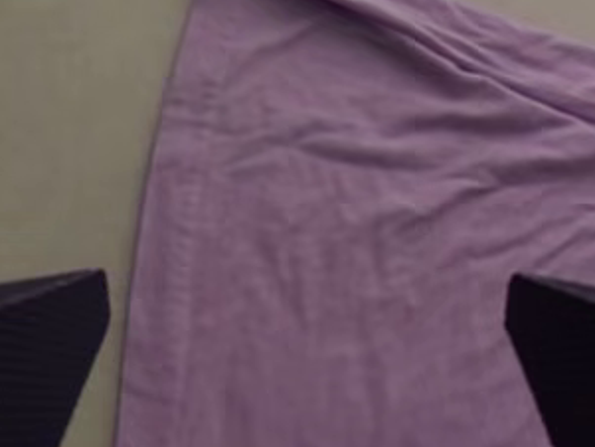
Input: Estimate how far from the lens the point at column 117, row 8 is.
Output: Around 306 millimetres.
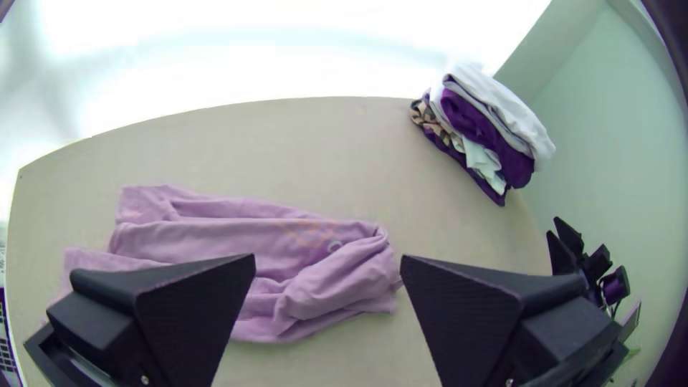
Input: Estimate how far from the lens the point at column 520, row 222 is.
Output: Around 498 millimetres.
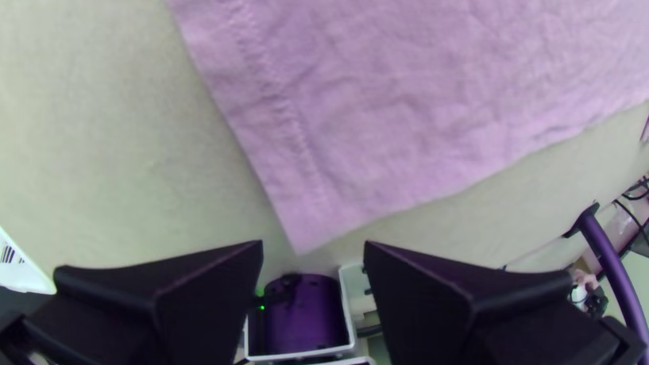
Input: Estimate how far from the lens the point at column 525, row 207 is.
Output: Around 170 millimetres.
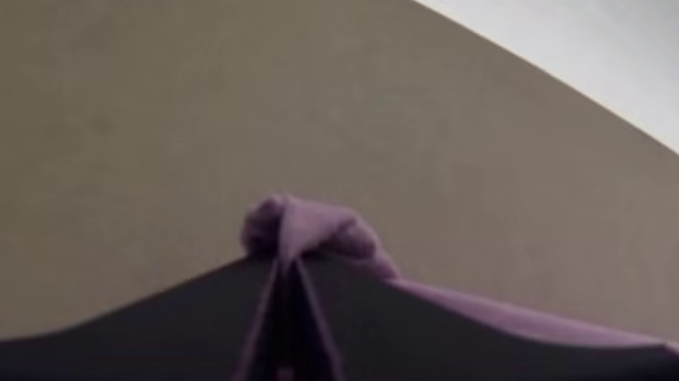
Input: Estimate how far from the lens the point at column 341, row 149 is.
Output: Around 305 millimetres.
